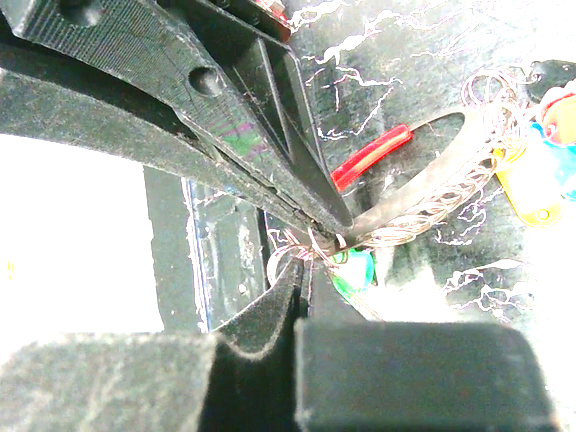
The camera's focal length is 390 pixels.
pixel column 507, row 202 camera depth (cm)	20
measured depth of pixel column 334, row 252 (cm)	15
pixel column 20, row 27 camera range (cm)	9
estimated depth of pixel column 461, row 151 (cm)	16
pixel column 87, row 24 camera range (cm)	9
